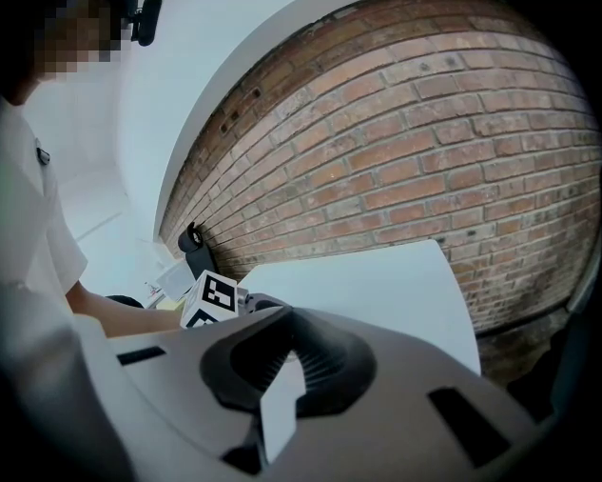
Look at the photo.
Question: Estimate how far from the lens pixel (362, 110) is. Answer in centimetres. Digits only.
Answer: 26.1

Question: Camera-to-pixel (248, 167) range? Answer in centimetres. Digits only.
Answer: 47.8

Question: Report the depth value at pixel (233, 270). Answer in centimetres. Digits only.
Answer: 94.0

